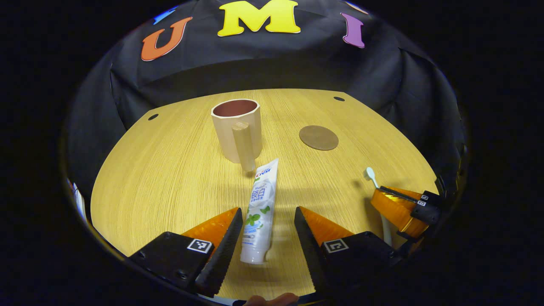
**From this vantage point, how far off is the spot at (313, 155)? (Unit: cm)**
~24.8 centimetres.

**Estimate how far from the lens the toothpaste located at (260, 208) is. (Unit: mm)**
~149 millimetres.

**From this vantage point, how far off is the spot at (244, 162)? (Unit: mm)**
~182 millimetres.

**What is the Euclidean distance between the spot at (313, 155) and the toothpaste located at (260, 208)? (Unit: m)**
~0.153 metres.

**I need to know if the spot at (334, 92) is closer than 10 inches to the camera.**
No.

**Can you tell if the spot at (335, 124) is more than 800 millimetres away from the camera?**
No.

